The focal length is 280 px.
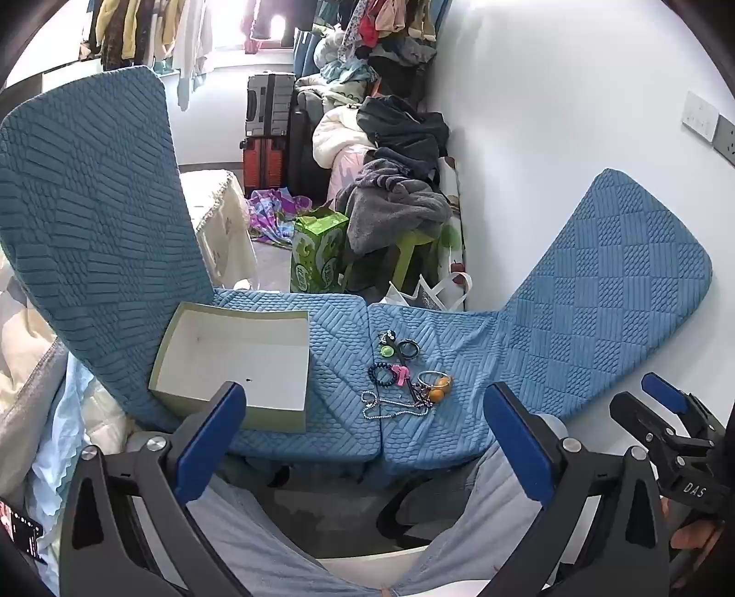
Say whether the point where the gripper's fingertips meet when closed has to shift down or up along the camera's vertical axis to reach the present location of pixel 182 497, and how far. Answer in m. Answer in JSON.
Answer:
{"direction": "down", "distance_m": 0.022}

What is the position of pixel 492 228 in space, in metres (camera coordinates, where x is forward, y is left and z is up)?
(0.856, -0.431, 0.248)

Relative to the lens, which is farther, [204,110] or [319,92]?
[204,110]

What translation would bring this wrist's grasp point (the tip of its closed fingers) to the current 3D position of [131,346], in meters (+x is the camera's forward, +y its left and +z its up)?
(0.151, 0.314, -0.025)

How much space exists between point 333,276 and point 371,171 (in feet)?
1.544

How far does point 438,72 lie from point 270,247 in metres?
1.334

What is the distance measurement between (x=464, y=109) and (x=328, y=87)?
2.424ft

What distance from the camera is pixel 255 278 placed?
3.516ft

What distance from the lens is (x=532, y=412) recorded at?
51.3cm

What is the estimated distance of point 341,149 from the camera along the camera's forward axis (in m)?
1.105

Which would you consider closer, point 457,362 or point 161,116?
point 161,116

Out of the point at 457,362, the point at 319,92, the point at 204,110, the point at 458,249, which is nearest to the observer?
the point at 457,362

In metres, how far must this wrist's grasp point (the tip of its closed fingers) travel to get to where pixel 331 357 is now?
0.407

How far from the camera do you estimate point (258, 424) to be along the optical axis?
38.3 cm

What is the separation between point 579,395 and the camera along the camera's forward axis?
411 millimetres

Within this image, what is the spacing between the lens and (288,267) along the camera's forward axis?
4.228 feet

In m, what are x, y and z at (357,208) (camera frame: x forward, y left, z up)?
(0.925, 0.022, 0.321)

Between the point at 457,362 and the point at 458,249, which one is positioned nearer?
the point at 457,362

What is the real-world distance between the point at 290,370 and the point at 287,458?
0.162 meters

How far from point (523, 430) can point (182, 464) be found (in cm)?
10.9

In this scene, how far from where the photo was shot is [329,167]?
4.189 feet

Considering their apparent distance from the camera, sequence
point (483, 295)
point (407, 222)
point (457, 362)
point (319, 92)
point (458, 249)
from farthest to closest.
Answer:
point (319, 92), point (458, 249), point (483, 295), point (407, 222), point (457, 362)

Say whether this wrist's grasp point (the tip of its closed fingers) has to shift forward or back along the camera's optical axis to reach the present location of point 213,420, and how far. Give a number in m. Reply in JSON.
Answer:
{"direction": "back", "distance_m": 0.048}

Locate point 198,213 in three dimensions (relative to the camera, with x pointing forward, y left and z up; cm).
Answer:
(57.9, 40.4, 21.9)

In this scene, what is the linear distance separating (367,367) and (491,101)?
1.010 meters

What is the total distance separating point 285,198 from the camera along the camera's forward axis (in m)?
1.520

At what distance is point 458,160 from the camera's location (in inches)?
40.90
